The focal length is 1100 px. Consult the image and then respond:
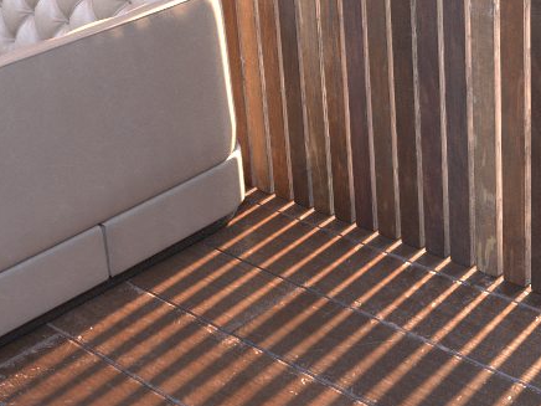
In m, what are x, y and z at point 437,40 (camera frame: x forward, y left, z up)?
(3.27, -0.50, 0.48)

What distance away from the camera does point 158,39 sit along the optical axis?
341cm

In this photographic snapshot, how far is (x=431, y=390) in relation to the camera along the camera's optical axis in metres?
3.01

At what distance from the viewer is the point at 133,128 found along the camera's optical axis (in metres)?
3.43

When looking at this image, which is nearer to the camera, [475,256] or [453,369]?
[453,369]

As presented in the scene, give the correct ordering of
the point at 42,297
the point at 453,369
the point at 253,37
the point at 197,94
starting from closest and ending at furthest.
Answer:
1. the point at 453,369
2. the point at 42,297
3. the point at 197,94
4. the point at 253,37

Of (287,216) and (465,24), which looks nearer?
(465,24)

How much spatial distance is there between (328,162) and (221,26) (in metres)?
0.60

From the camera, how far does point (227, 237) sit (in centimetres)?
383

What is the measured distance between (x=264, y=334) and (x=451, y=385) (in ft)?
1.86

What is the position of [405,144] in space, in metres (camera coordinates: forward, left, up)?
(3.52, -0.43, 0.19)

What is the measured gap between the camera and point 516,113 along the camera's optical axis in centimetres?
318

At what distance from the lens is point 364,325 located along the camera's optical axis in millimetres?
3298

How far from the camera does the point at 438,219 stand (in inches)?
140

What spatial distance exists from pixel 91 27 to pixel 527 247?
146 centimetres

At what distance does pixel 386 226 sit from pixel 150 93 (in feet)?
3.00

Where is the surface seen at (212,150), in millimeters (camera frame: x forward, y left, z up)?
(3720, 195, 176)

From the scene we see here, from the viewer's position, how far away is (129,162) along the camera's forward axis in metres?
3.46

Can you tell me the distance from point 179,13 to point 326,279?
38.0 inches

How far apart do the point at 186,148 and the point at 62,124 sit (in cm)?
52

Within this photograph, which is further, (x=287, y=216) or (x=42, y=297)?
(x=287, y=216)

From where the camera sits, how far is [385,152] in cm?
360

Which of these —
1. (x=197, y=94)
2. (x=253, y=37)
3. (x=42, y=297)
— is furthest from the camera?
(x=253, y=37)
